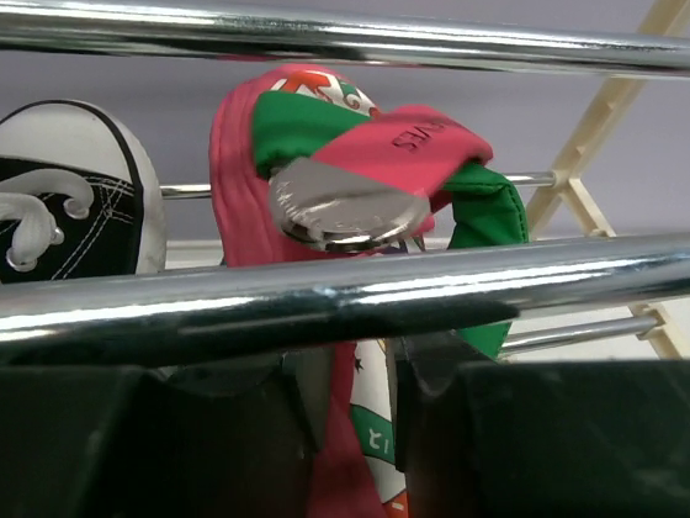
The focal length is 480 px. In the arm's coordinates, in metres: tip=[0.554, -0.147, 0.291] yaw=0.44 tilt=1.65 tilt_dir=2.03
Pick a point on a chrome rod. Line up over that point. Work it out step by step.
Chrome rod: pixel (173, 317)
Where the gripper would land: (359, 281)
Offset right in the image ≈ -0.031 m
Offset up in the image ≈ -0.064 m
Image right, in the arm's axes = (cos(yaw), sin(yaw)) = (cos(0.44), sin(0.44)) = (0.905, 0.426)
Image up, in the arm's axes = (-sin(yaw), cos(yaw)) = (-0.426, 0.905)
Move = offset right × image right + offset up × image up = -0.031 × (0.905, 0.426) + (-0.064) × (-0.426, 0.905) = (-0.001, -0.071) m
New position = tip + move = (0.554, -0.147) + (-0.001, -0.071) = (0.553, -0.218) m
Distance to move = √((-0.001)² + (-0.071)²) = 0.071 m
Lined up before moving (within 0.02 m)? 0.071 ≥ 0.02, so no
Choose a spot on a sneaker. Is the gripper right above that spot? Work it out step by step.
Sneaker: pixel (72, 206)
Where the gripper would land: (359, 281)
Offset right in the image ≈ -0.110 m
Offset up in the image ≈ 0.044 m
Image right, in the arm's axes = (cos(yaw), sin(yaw)) = (cos(0.44), sin(0.44)) = (0.905, 0.426)
Image up, in the arm's axes = (-sin(yaw), cos(yaw)) = (-0.426, 0.905)
Move = offset right × image right + offset up × image up = -0.110 × (0.905, 0.426) + 0.044 × (-0.426, 0.905) = (-0.118, -0.007) m
New position = tip + move = (0.554, -0.147) + (-0.118, -0.007) = (0.436, -0.154) m
Distance to move = √((-0.118)² + (-0.007)²) = 0.118 m
Lined up (within 0.02 m)? 0.118 ≥ 0.02, so no
